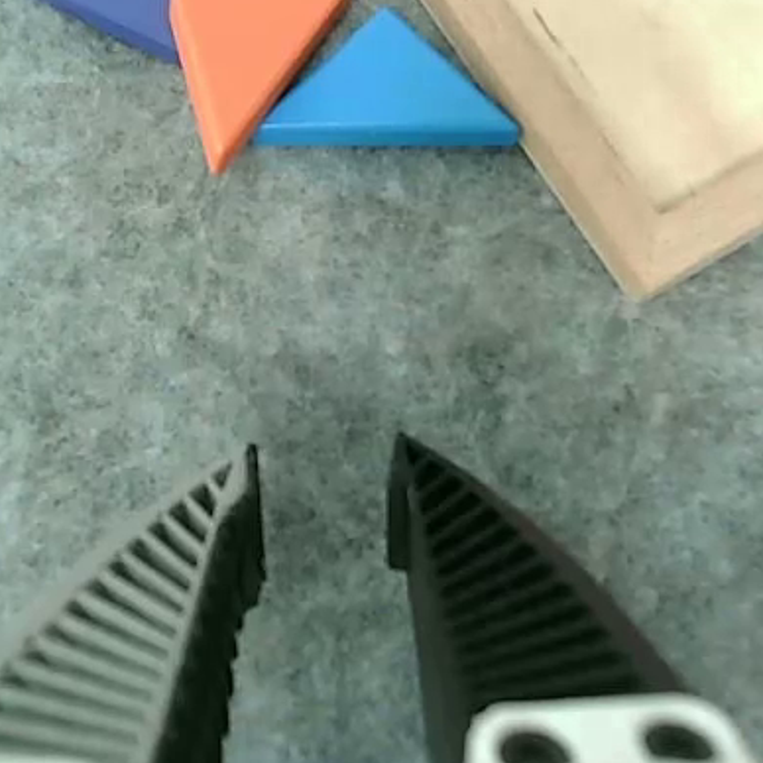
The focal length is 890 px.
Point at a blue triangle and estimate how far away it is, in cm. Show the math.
Pixel: (378, 89)
Endpoints: (386, 8), (386, 144)
Size in the image = 144 - 8 = 136 px
Real size ≈ 2.5 cm
Depth = focal length * real size / size in the image = 890 * 2.5 / 136 = 16.4 cm
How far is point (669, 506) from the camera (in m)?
0.145
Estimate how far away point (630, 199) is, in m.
0.155
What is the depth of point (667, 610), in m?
0.142
